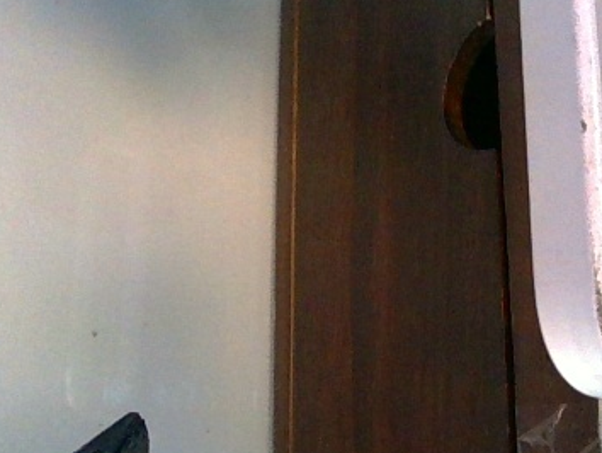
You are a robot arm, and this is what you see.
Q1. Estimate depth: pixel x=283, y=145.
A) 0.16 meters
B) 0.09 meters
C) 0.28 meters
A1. C

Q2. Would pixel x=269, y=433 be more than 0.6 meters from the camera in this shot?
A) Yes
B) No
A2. B

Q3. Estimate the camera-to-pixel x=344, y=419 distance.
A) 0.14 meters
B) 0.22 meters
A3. B

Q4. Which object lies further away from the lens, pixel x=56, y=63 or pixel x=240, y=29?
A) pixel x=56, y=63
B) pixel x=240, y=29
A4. B

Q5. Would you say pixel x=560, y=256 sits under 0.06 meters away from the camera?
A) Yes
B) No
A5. B

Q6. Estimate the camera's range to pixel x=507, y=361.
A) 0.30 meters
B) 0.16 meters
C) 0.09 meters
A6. B

